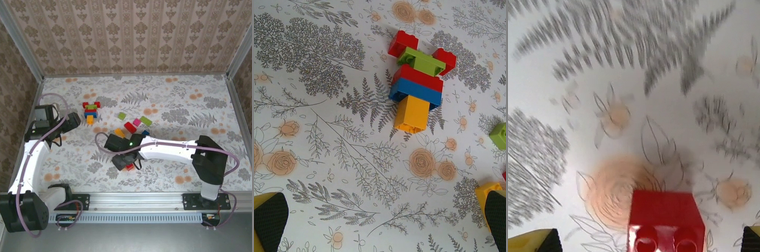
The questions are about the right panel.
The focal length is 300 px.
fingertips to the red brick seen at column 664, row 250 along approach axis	1.7 cm.
